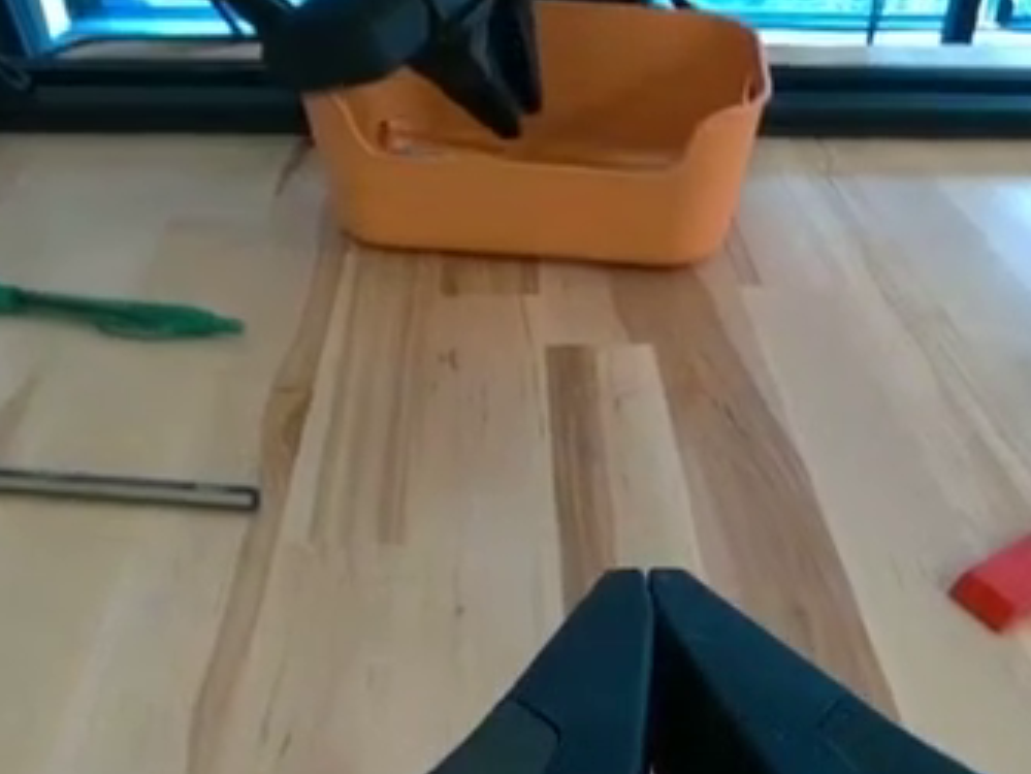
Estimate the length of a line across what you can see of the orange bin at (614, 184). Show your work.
Real size ≈ 18.4 cm
Edges: (307, 111), (751, 143)
Size in the image = sqrt((751 - 307)^2 + (143 - 111)^2) = 445 px
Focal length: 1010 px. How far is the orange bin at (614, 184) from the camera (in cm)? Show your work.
Distance from the camera = focal length * real size / size in the image = 1010 * 18.4 / 445 = 41.8 cm
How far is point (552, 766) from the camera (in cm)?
6.4
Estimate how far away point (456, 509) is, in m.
0.328
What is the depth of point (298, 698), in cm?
26.7
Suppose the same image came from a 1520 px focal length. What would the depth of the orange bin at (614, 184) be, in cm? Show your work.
Distance from the camera = focal length * real size / size in the image = 1520 * 18.4 / 445 = 62.8 cm
